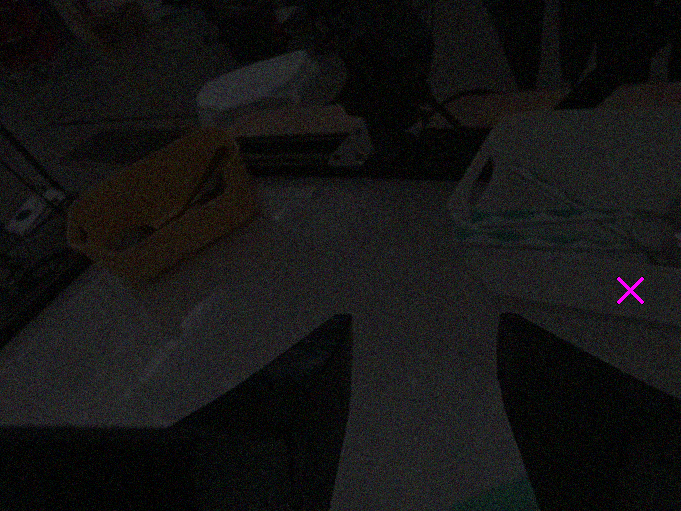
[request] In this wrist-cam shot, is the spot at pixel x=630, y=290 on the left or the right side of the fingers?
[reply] right
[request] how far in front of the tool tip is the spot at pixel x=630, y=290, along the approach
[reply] 16.5 cm
